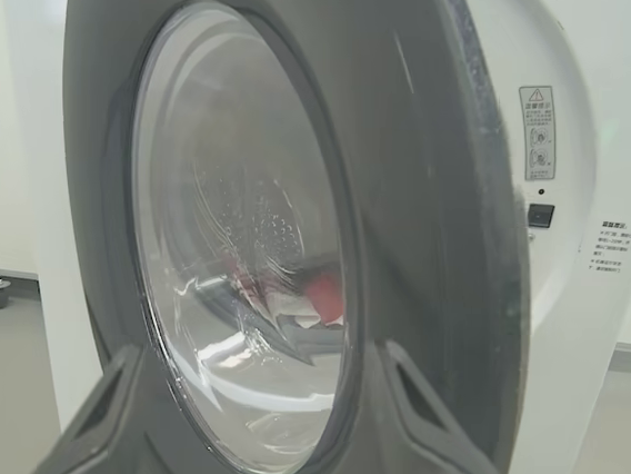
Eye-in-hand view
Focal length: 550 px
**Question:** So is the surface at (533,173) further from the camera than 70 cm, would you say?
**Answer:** no

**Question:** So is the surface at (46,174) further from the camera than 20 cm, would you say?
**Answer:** yes

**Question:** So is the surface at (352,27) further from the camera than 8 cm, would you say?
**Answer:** yes

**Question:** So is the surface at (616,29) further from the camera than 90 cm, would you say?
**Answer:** no

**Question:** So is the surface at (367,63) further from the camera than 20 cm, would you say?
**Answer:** no

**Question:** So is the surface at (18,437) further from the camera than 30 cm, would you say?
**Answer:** yes

